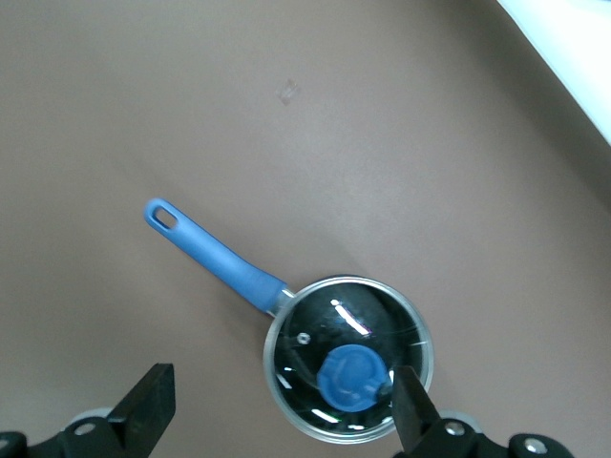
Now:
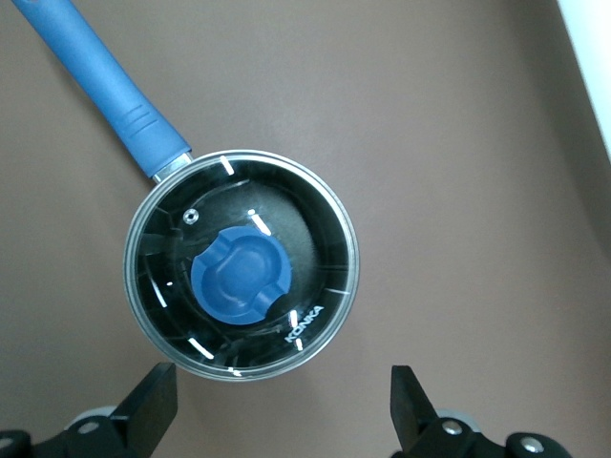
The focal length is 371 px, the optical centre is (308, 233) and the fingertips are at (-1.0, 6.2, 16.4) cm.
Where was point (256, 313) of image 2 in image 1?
[367, 401]
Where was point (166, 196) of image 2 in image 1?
[282, 327]
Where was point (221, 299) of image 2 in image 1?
[342, 395]
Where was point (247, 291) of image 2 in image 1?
[357, 385]
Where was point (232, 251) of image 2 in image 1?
[341, 362]
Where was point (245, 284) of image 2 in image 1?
[355, 382]
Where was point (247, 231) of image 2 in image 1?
[348, 348]
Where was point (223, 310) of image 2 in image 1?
[345, 403]
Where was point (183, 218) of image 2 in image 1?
[298, 339]
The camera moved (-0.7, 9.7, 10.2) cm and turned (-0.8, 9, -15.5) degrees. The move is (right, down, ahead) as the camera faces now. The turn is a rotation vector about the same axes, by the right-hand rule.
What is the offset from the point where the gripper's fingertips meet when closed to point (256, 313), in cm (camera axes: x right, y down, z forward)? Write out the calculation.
Match in image 1: (367, 401)
Lens distortion: small
With the camera's turn undone = (367, 401) rotated by (0.8, -9, 15.5) degrees = (263, 396)
Shift in y = 396 - 313 = 83 px
Pixels from centre = 396 - 233 = 163 px
Depth = (focal length · move down - pixels from centre · move ahead) / shift = (371 · 9.7 - 163 · 10.2) / 83 = (3598.7 - 1662.6) / 83 = 1936.1 / 83 = 23.3 cm
Right of the camera = (x - centre x) · depth / focal length = (256 - 308) · 23.3 / 371 = -3.3 cm
Down from the camera = (y - centre y) · depth / focal length = (313 - 233) · 23.3 / 371 = 5.0 cm
Offset = (right, down, depth) - fingertips = (-3.3, 5.0, 23.3) - (-1.0, 6.2, 16.4) = (-2.3, -1.2, 6.9) cm
If I closed now, would that point be between the fingertips? no
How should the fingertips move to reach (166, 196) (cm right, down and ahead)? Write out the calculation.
Match in image 1: (282, 327)
Lens distortion: small
With the camera's turn undone = (282, 327) rotated by (0.8, -9, 15.5) degrees = (199, 306)
Shift in y = 306 - 196 = 110 px
Pixels from centre = 306 - 233 = 73 px
Depth = (focal length · move down - pixels from centre · move ahead) / shift = (371 · 9.7 - 73 · 10.2) / 110 = (3598.7 - 744.6) / 110 = 2854.1 / 110 = 25.9 cm
Right of the camera = (x - centre x) · depth / focal length = (166 - 308) · 25.9 / 371 = -9.9 cm
Down from the camera = (y - centre y) · depth / focal length = (196 - 233) · 25.9 / 371 = -2.6 cm
Offset = (right, down, depth) - fingertips = (-9.9, -2.6, 25.9) - (-1.0, 6.2, 16.4) = (-8.9, -8.8, 9.5) cm
If I closed now, would that point be between the fingertips? no
